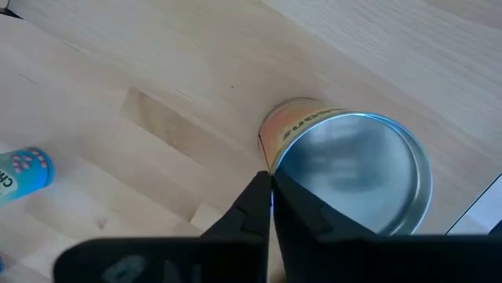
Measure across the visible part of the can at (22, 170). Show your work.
Physical span ≈ 6.4 cm
Edge pixels: (18, 150), (28, 193)
Apparent span = √((28 - 18)² + (193 - 150)²) = 44 px
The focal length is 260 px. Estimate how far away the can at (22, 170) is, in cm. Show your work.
Distance from the camera = focal length × physical span / apparent span = 260 × 6.4 / 44 = 37.8 cm
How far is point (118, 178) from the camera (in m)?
0.399
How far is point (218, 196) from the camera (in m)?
0.385
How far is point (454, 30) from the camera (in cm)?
17.5
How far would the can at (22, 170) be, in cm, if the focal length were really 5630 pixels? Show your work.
Distance from the camera = focal length × physical span / apparent span = 5630 × 6.4 / 44 = 818.9 cm
